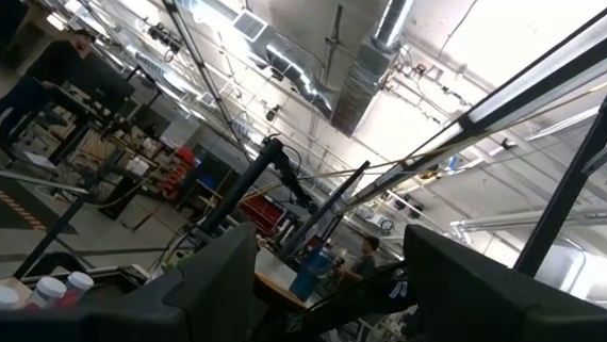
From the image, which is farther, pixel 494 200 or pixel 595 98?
pixel 494 200

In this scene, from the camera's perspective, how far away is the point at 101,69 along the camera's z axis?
323.2 cm

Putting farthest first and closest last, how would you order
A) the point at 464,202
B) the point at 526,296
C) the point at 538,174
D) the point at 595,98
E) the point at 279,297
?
the point at 464,202
the point at 538,174
the point at 595,98
the point at 279,297
the point at 526,296

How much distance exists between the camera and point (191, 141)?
170.99 inches

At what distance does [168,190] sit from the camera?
13.946 feet

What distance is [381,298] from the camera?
599 mm

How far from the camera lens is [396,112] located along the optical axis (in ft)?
10.82

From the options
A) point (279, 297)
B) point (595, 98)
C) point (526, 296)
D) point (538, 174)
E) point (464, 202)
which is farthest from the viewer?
point (464, 202)

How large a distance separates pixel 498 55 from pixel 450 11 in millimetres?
403

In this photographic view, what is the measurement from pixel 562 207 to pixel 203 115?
13.953ft

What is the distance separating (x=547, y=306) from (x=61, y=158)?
3.97 meters

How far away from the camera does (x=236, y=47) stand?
356.8 centimetres

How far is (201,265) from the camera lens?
7.4 cm

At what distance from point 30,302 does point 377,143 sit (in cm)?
390.3

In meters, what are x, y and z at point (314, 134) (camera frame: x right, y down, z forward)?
(0.147, -0.485, 4.657)

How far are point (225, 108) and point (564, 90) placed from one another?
144.07 inches

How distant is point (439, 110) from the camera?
9.421ft

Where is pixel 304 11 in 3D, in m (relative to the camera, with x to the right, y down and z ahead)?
(0.003, -1.343, 2.917)

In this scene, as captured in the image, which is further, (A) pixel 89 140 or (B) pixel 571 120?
(A) pixel 89 140

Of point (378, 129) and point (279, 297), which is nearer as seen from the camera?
point (279, 297)

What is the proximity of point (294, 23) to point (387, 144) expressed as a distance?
1.64 metres

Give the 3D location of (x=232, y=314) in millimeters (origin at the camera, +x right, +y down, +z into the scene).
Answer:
(-17, 34, 80)

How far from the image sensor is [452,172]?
353.8cm
